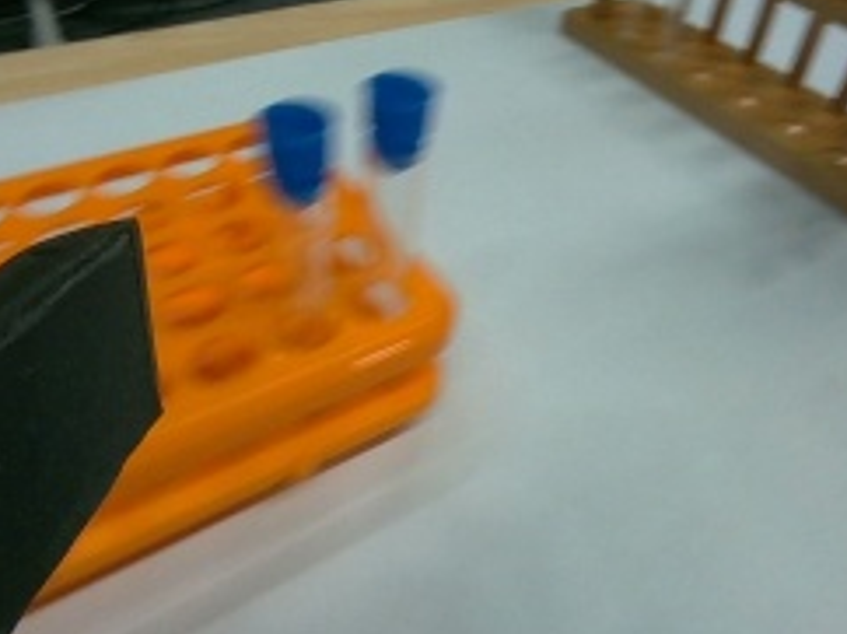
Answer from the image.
To drag the blue cap at x=295, y=120 away from the centre of the photo, which way should it be pulled, left or right?
Answer:
Left
Would a person facing the camera need to reach to their left to get the orange rack at x=278, y=404?
Answer:
No
Would the blue cap at x=295, y=120 be right of centre in a horizontally flipped copy of this image?
Answer:
Yes
To move the orange rack at x=278, y=404 toward the middle of the image, do I slide it right or left?
Answer:
Right
